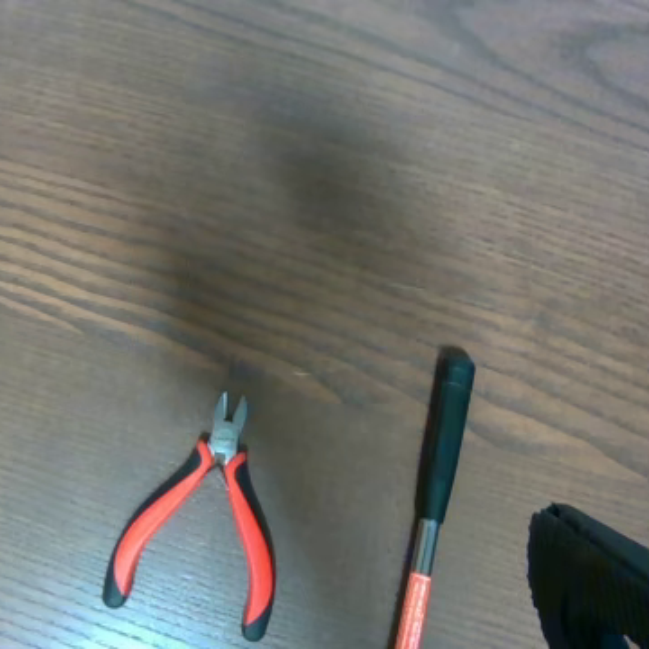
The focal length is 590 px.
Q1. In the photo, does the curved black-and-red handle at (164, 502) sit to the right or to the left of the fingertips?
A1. left

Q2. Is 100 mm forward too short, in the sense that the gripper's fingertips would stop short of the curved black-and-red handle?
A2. yes

